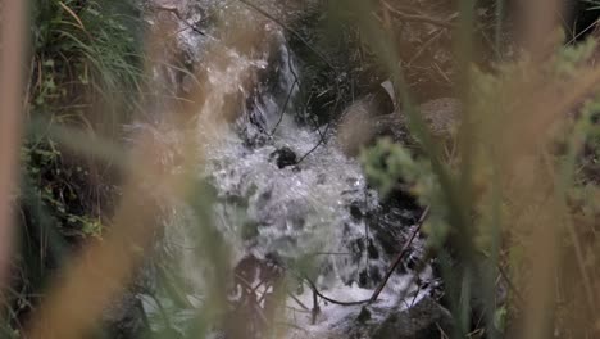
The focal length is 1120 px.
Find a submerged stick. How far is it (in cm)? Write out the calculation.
Pixel: (399, 256)
Endpoints: (371, 302), (428, 207)
Size in pixels = √((428 - 371)² + (302 - 207)²) = 111 px
Actual size ≈ 28.1 cm
Depth = focal length × actual size / size in pixels = 1120 × 28.1 / 111 = 283.5 cm
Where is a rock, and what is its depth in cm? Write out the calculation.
Pixel: (394, 123)
Endpoints: (337, 134), (459, 113)
Size in pixels = √((459 - 337)² + (134 - 113)²) = 124 px
Actual size ≈ 44.7 cm
Depth = focal length × actual size / size in pixels = 1120 × 44.7 / 124 = 403.7 cm
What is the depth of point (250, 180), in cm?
396.7
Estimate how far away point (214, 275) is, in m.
1.633
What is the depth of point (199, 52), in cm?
394.4
